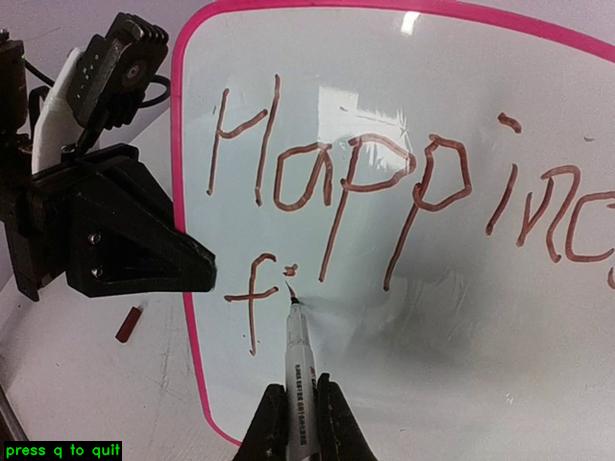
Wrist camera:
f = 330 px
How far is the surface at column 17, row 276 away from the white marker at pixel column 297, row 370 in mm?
150 millimetres.

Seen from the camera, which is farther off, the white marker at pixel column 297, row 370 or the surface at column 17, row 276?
The surface at column 17, row 276.

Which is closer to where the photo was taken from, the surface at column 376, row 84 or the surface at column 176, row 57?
The surface at column 376, row 84.

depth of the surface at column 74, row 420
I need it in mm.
261 millimetres.

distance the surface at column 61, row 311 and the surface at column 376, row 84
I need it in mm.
445 millimetres.

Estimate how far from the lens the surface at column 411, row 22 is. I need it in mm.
88 millimetres.

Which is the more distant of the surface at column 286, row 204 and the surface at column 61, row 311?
The surface at column 61, row 311.

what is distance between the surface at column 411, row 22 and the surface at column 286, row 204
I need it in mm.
81 millimetres.

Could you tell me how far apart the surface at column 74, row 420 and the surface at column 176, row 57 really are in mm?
367 millimetres.

